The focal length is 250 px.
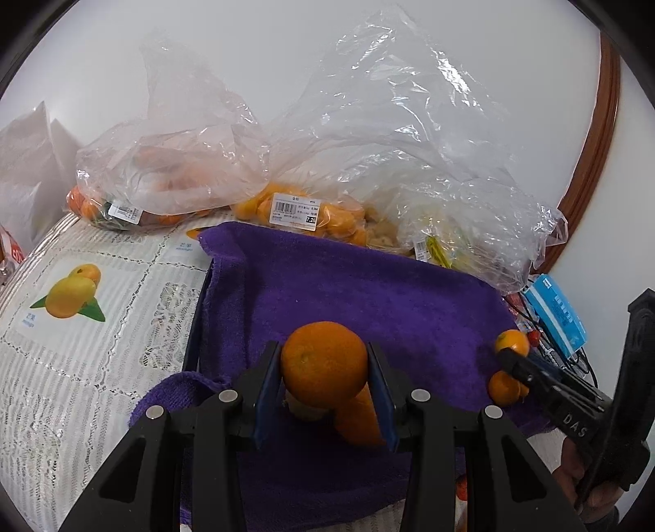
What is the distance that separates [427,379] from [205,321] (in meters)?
0.170

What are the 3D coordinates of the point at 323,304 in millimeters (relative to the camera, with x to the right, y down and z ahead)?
(0, 17, 211)

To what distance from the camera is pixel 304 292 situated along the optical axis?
0.709 feet

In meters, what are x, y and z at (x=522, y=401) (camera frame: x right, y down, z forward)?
(0.201, 0.118, 0.173)

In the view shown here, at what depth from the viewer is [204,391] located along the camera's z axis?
0.100m

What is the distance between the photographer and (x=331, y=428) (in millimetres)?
131

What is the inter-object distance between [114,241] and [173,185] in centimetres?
9.0

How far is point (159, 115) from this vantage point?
136 millimetres

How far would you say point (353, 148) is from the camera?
0.213m

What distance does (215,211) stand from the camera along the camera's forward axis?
10.85 inches

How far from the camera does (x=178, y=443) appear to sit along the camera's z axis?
60mm

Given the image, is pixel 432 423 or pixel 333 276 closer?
pixel 432 423

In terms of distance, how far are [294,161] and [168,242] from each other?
0.465ft

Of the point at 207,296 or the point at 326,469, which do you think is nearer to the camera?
the point at 326,469

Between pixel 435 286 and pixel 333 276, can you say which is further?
pixel 435 286

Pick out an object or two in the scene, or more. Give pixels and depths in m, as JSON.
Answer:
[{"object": "purple towel", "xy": [369, 295], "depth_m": 0.241}, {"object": "dull-skinned orange", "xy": [324, 373], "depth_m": 0.097}, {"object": "pale beige fruit", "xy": [305, 411], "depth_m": 0.120}]

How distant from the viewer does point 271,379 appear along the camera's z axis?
0.090 m

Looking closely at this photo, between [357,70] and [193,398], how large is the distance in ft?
0.739
